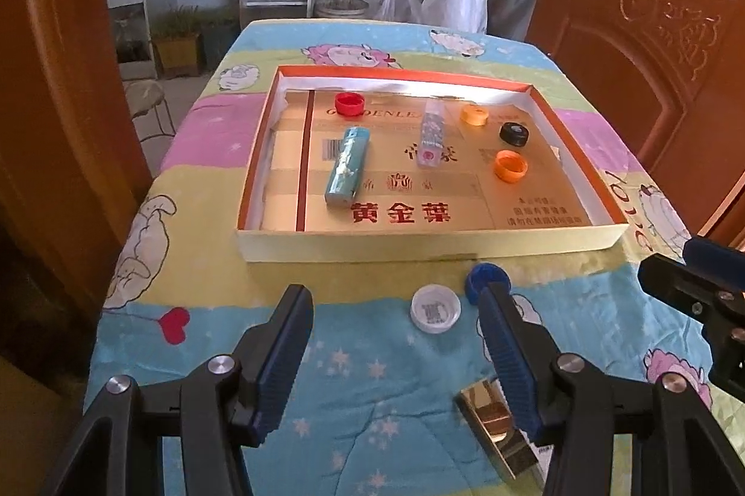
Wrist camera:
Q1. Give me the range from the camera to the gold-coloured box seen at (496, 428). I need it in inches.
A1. I'd say 6.4in.

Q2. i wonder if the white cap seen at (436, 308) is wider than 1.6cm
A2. yes

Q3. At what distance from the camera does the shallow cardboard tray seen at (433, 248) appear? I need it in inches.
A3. I'd say 9.5in.

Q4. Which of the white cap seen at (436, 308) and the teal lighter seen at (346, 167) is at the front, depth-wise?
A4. Closer: the white cap

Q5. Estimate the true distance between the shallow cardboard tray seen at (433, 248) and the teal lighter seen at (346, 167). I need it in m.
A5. Roughly 0.096m in a straight line.

